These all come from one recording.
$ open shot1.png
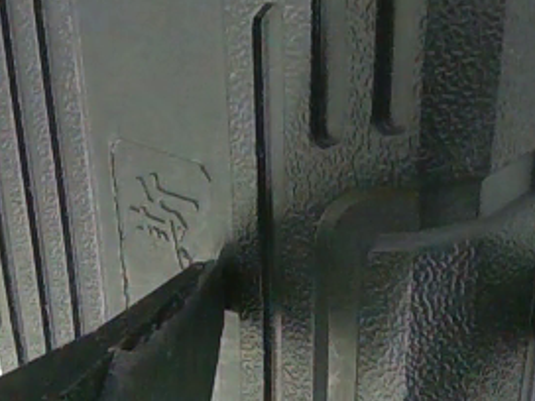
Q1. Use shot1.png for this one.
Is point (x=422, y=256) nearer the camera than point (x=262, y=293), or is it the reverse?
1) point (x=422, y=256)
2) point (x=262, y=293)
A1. 1

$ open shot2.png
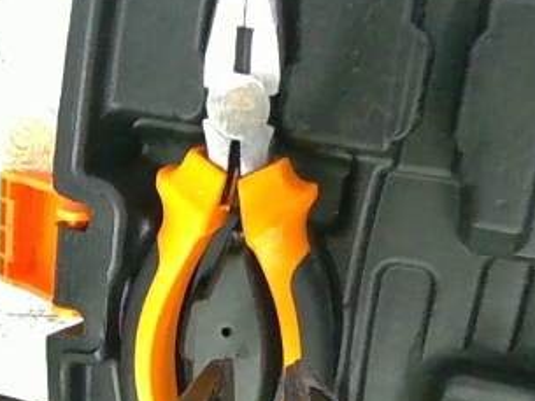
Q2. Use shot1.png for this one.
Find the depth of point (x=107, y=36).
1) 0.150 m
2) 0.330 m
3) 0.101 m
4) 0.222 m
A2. 1

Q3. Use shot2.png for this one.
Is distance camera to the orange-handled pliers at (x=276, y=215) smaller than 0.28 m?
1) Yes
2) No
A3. 1

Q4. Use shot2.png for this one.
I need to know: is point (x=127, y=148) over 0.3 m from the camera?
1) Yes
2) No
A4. 2

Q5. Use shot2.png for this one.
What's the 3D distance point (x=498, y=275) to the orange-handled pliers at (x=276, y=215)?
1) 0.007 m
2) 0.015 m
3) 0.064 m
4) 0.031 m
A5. 3

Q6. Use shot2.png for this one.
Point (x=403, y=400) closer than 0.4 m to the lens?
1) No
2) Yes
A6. 2

